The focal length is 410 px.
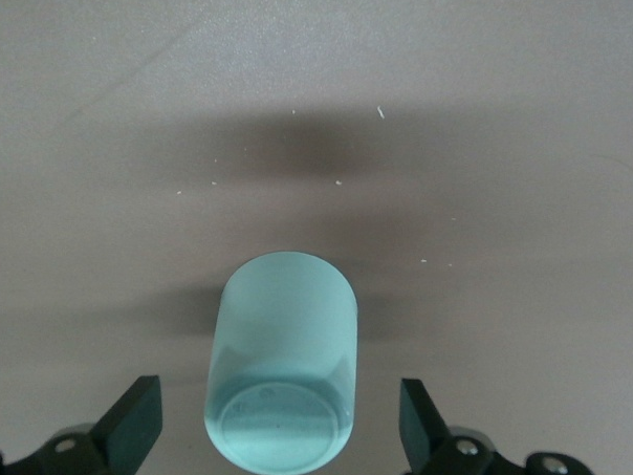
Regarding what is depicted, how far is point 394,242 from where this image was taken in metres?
0.212

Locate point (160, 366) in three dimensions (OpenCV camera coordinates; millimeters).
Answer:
(-92, 76, 236)

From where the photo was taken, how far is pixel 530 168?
199 millimetres

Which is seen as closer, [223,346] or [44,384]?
[223,346]

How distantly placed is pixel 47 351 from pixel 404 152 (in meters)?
0.228

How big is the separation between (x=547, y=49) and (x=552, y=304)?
133mm

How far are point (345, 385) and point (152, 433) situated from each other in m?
0.072

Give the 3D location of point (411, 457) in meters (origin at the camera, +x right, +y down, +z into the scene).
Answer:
(0.031, 0.071, 0.130)

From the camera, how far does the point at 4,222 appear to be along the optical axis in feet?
0.667

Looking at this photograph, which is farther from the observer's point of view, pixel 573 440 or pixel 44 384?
pixel 573 440

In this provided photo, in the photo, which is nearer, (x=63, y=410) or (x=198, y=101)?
(x=198, y=101)

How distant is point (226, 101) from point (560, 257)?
188 millimetres

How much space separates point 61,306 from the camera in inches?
8.70

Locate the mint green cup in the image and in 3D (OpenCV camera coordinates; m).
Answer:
(280, 367), at (-0.013, 0.046, 0.143)

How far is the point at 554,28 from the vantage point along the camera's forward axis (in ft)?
0.580

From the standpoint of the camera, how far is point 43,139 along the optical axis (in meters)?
0.189

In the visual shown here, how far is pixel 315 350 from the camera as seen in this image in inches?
6.13

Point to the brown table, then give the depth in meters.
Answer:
(477, 113), 0.189 meters

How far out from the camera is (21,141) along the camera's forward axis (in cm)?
18.9
